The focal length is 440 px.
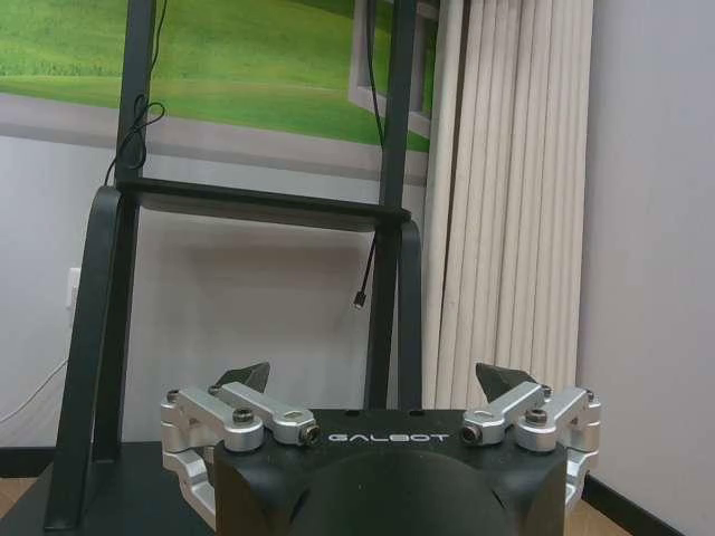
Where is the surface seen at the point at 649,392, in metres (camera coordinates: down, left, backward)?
(0.240, -0.593, -0.861)

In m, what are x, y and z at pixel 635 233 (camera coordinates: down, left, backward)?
(-0.081, -0.597, -0.912)

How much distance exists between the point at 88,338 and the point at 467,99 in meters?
0.862

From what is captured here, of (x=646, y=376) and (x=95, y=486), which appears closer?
(x=95, y=486)

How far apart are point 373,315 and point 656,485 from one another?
639 millimetres

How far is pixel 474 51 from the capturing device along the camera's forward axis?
37.58 inches

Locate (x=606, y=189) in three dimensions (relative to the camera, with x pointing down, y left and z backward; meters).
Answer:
(-0.191, -0.583, -0.993)

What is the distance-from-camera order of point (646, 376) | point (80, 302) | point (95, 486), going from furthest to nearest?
point (646, 376) → point (95, 486) → point (80, 302)

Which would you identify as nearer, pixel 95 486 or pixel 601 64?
pixel 95 486

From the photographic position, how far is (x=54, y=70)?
0.888 meters

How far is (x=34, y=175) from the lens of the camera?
2.907 feet

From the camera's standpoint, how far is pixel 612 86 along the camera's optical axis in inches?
38.91

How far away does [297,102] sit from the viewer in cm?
100.4

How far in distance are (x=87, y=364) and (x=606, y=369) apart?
1.015 m

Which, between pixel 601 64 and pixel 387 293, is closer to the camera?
pixel 387 293

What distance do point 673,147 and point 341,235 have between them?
69.9cm

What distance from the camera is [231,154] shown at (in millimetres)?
975

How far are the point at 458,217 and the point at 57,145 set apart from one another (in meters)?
0.856

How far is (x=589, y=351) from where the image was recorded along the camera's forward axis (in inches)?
39.89

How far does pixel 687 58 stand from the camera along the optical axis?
2.715 feet

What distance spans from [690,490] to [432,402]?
0.476 metres

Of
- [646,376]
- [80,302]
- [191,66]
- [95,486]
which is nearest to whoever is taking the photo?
[80,302]

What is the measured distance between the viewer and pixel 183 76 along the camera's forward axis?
3.104 feet
